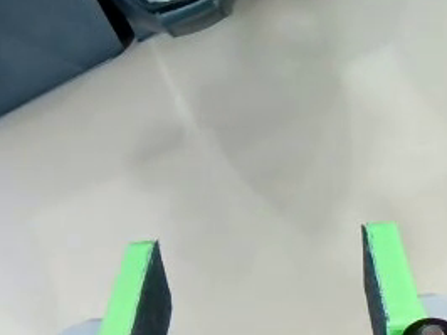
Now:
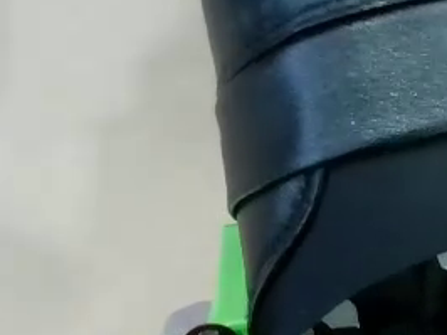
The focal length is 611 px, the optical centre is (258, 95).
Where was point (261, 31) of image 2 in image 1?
moved
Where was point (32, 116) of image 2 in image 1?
out of view
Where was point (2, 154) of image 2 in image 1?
out of view
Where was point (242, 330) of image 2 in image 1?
on the gripper
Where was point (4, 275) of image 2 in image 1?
out of view
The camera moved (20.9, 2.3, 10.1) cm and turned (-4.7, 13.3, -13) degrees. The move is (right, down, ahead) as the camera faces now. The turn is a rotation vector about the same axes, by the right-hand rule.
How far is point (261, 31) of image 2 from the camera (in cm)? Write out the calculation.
In image 1: it moved, so can't triangulate
Depth ≈ 9.9 cm
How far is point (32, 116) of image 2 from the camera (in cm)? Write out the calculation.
In image 1: out of view, so can't triangulate
Depth ≈ 31.5 cm
